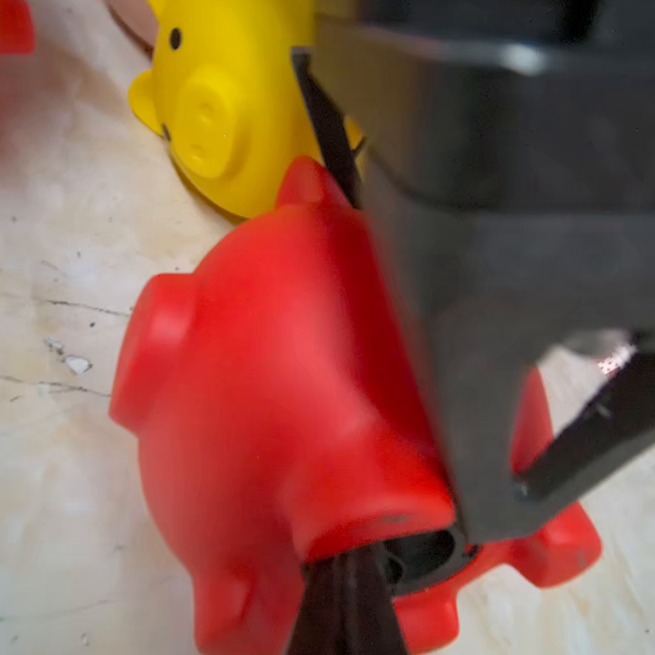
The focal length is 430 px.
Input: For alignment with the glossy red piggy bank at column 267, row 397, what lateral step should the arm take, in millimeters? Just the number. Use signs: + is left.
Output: 14
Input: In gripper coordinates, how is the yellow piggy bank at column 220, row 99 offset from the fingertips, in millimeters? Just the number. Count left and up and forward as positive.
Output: 46, 86, 119
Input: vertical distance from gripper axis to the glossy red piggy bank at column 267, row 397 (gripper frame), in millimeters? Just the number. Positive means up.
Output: 39
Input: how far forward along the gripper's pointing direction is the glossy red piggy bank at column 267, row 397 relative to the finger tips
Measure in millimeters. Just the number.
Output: 6
